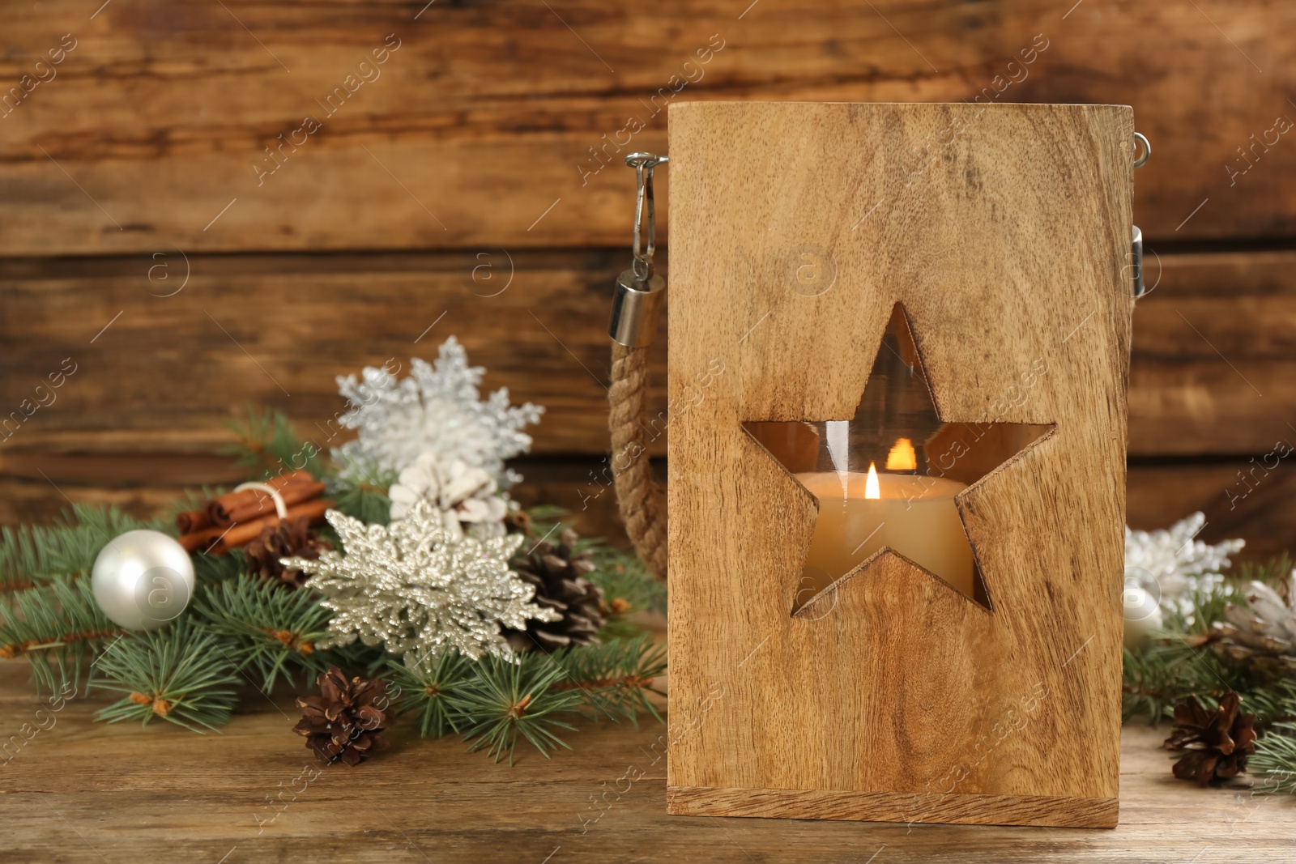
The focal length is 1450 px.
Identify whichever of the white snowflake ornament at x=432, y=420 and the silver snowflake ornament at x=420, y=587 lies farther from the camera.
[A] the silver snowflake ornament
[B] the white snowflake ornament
B

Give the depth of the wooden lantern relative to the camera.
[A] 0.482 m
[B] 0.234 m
A

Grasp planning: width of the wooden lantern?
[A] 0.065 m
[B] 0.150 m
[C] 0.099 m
B

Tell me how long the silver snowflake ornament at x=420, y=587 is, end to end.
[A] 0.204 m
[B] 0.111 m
B

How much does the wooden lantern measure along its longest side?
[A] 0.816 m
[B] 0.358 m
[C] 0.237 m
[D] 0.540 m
C

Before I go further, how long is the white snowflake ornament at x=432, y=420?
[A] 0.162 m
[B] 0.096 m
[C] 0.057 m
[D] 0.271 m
B

